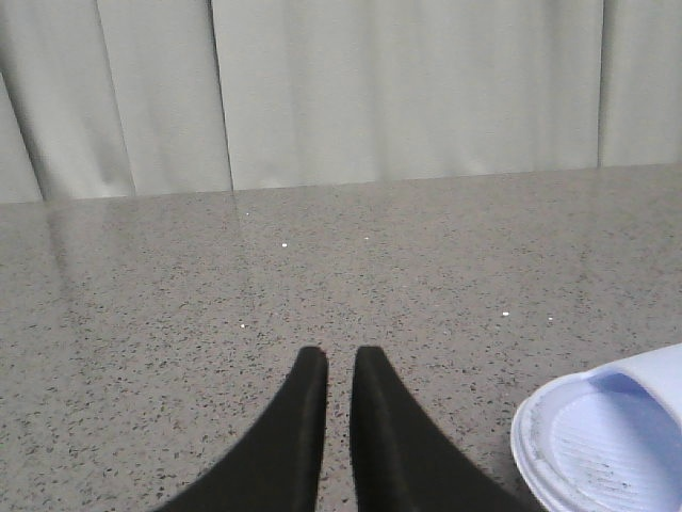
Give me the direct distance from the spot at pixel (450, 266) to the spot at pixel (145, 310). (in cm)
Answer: 22.0 cm
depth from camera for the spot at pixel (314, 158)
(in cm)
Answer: 61.5 cm
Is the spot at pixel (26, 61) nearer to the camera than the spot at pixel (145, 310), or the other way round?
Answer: The spot at pixel (145, 310)
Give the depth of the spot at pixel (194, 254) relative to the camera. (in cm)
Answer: 45.0 cm
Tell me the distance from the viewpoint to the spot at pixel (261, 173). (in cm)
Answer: 62.0 cm
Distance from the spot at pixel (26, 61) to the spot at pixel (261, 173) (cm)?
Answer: 28.6 cm
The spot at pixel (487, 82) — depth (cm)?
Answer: 59.0 cm
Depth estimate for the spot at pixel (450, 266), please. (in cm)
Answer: 39.3 cm
